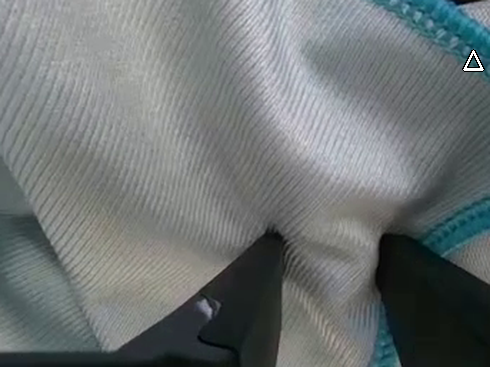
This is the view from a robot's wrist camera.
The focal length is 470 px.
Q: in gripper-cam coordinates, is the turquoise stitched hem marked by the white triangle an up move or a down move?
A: Up.
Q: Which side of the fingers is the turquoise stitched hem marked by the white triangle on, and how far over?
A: 2.4cm right.
